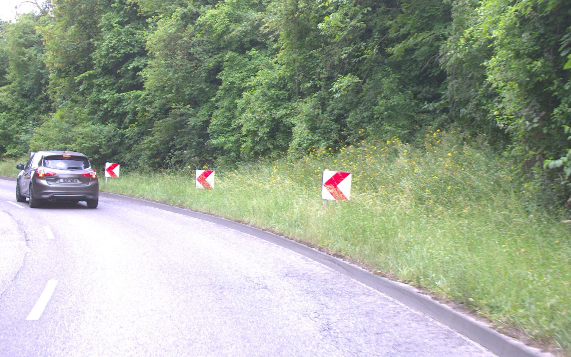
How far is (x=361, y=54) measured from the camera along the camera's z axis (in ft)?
82.5

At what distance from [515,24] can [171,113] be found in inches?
1035

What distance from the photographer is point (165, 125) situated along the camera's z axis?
3546 centimetres

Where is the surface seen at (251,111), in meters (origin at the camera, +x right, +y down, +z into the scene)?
(-0.98, -1.92, 31.14)

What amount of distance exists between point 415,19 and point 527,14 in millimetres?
8530

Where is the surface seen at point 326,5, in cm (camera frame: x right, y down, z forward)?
(105, -408, 2466)

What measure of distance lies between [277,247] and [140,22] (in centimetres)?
2655

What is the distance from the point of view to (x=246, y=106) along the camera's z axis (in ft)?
102

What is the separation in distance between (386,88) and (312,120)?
10.0 feet

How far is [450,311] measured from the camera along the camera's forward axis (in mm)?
9294

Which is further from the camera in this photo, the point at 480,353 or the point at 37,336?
the point at 37,336

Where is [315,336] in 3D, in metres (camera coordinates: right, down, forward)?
(0.28, 1.39, 8.83)

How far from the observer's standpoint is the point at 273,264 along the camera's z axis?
14.6 metres

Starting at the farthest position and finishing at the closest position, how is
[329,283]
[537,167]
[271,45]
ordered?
1. [271,45]
2. [537,167]
3. [329,283]

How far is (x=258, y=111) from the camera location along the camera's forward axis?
98.7ft

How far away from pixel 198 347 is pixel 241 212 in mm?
13826

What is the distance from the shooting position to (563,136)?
45.9 feet

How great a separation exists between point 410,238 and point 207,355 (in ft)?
17.0

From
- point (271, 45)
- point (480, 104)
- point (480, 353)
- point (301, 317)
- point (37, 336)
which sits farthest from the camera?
point (271, 45)

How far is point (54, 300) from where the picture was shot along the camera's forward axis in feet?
35.3

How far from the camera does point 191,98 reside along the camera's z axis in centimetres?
3517

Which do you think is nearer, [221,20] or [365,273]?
[365,273]

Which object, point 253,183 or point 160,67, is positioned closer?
point 253,183
